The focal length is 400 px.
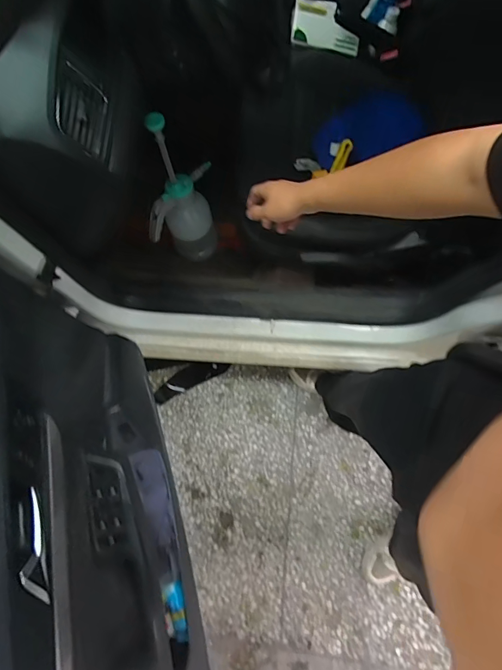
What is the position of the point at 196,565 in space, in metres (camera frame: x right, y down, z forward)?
(-0.171, 0.718, 1.249)

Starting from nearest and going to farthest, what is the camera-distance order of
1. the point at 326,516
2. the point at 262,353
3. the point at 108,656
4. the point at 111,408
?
the point at 108,656
the point at 111,408
the point at 262,353
the point at 326,516

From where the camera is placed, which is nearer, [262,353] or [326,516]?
[262,353]

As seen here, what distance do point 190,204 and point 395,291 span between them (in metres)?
0.61

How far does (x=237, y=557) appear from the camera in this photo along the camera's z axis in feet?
4.11

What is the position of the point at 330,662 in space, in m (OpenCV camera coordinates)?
(0.234, 0.964, 1.179)

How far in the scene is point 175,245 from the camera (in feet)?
3.73

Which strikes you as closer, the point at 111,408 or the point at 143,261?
the point at 111,408

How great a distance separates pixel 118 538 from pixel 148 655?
190 millimetres

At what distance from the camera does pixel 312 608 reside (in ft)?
3.98

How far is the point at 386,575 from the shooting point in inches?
47.42

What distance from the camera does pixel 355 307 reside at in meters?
1.05

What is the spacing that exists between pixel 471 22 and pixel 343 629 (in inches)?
69.72

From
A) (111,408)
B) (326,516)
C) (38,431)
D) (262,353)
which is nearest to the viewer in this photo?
(38,431)

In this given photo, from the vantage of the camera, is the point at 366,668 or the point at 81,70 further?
the point at 366,668

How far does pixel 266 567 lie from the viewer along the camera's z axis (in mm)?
1244

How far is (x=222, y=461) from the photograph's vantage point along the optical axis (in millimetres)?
1317

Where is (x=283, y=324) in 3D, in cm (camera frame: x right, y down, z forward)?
(8.9, -2.8, 107.4)

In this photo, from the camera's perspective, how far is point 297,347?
110.5 cm

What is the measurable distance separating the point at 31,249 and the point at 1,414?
39.3 cm

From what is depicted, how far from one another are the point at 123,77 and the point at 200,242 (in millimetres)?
445

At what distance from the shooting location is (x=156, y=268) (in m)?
1.14

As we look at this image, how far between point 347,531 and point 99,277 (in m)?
1.05
